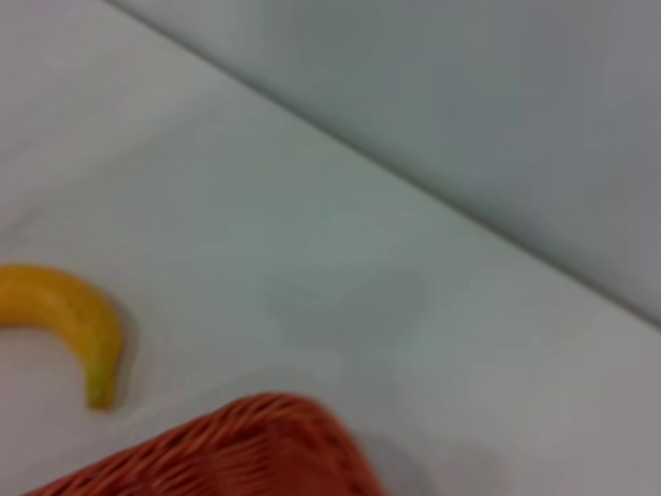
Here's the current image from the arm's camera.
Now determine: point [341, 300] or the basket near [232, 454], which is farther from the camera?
point [341, 300]
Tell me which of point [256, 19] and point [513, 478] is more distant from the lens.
point [256, 19]
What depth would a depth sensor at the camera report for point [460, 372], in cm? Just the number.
37.8
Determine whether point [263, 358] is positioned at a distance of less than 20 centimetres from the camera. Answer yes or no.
No.
